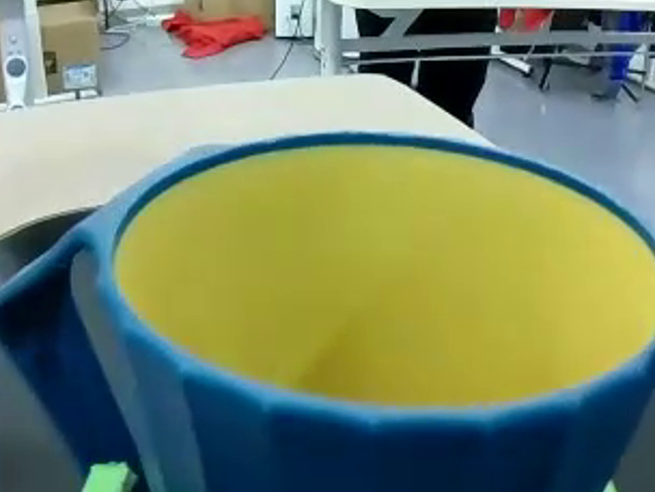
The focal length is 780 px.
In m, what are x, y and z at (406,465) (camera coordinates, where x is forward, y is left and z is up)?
(0.074, -0.008, -0.021)

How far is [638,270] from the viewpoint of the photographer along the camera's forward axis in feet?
0.347

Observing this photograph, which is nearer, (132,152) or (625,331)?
(625,331)

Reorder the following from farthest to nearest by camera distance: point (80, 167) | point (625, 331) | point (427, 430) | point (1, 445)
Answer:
point (80, 167) → point (1, 445) → point (625, 331) → point (427, 430)

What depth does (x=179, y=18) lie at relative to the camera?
4.332 metres

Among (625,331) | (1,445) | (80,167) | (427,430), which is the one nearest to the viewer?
(427,430)

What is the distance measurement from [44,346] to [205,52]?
4018 millimetres

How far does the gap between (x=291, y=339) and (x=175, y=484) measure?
0.043 meters

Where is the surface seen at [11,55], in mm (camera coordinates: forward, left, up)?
(1264, 555, 337)

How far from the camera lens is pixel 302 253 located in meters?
0.128

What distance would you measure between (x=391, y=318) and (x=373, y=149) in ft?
0.094

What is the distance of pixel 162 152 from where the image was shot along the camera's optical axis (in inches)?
17.43

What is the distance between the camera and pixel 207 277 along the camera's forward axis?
11.8 centimetres

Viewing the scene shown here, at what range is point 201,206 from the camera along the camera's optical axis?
117mm

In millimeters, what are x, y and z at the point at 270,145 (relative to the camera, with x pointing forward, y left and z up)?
(125, 9, 16)

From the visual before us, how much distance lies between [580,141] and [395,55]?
186.5 cm

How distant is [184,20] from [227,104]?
158.75 inches

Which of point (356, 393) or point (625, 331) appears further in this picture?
point (356, 393)

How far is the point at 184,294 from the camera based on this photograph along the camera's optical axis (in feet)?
0.374

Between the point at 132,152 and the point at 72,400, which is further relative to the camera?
the point at 132,152

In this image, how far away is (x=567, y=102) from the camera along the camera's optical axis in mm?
3314

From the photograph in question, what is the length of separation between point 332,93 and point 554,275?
0.441 meters

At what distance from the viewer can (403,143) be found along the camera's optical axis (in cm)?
13.1
